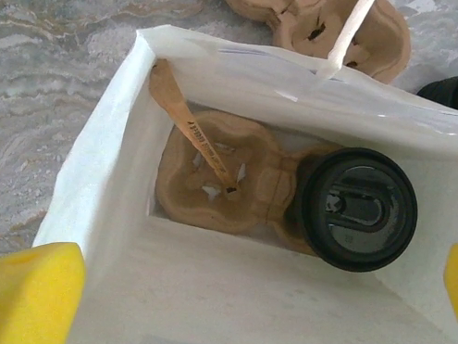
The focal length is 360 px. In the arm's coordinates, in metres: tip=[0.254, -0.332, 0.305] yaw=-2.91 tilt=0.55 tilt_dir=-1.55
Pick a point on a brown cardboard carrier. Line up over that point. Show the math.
Brown cardboard carrier: at (213, 182)
Spot straight below the gripper: (229, 186)
Offset right in the image: about -0.017 m
Offset up in the image: about 0.004 m
Image right, in the arm's axes = (cos(yaw), sin(yaw)) = (cos(-2.91), sin(-2.91)) = (-0.973, -0.230)
Image up, in the arm's axes = (-sin(yaw), cos(yaw)) = (0.230, -0.973)
Move = offset right * image right + offset up * image up = -0.017 * (-0.973, -0.230) + 0.004 * (0.230, -0.973) = (0.017, 0.000) m
New position = tip + move = (0.254, -0.332) + (0.017, 0.000) = (0.271, -0.332) m
Distance to move = sqrt(0.017^2 + 0.000^2) = 0.017 m
Lined up before moving (within 0.02 m)? 0.017 < 0.02, so yes
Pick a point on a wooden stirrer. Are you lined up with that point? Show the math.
Wooden stirrer: at (188, 126)
Spot straight below the gripper: (229, 186)
Offset right in the image: about -0.029 m
Offset up in the image: about 0.046 m
Image right, in the arm's axes = (cos(yaw), sin(yaw)) = (cos(-2.91), sin(-2.91)) = (-0.973, -0.230)
Image up, in the arm's axes = (-sin(yaw), cos(yaw)) = (0.230, -0.973)
Move = offset right * image right + offset up * image up = -0.029 * (-0.973, -0.230) + 0.046 * (0.230, -0.973) = (0.039, -0.038) m
New position = tip + move = (0.254, -0.332) + (0.039, -0.038) = (0.293, -0.370) m
Distance to move = sqrt(0.039^2 + (-0.038)^2) = 0.054 m
Lined up (within 0.02 m)? 0.054 >= 0.02, so no
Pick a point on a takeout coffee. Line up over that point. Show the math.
Takeout coffee: at (356, 208)
Spot straight below the gripper: (229, 186)
Offset right in the image: about 0.085 m
Offset up in the image: about -0.008 m
Image right, in the arm's axes = (cos(yaw), sin(yaw)) = (cos(-2.91), sin(-2.91)) = (-0.973, -0.230)
Image up, in the arm's axes = (-sin(yaw), cos(yaw)) = (0.230, -0.973)
Move = offset right * image right + offset up * image up = 0.085 * (-0.973, -0.230) + (-0.008) * (0.230, -0.973) = (-0.085, -0.012) m
New position = tip + move = (0.254, -0.332) + (-0.085, -0.012) = (0.169, -0.344) m
Distance to move = sqrt((-0.085)^2 + (-0.012)^2) = 0.086 m
Lined up before moving (within 0.02 m)? 0.086 >= 0.02, so no
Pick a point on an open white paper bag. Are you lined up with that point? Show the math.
Open white paper bag: at (97, 182)
Spot straight below the gripper: (229, 186)
Offset right in the image: about -0.054 m
Offset up in the image: about 0.019 m
Image right, in the arm's axes = (cos(yaw), sin(yaw)) = (cos(-2.91), sin(-2.91)) = (-0.973, -0.230)
Image up, in the arm's axes = (-sin(yaw), cos(yaw)) = (0.230, -0.973)
Move = offset right * image right + offset up * image up = -0.054 * (-0.973, -0.230) + 0.019 * (0.230, -0.973) = (0.057, -0.006) m
New position = tip + move = (0.254, -0.332) + (0.057, -0.006) = (0.311, -0.338) m
Distance to move = sqrt(0.057^2 + (-0.006)^2) = 0.057 m
Lined up (within 0.02 m)? 0.057 >= 0.02, so no
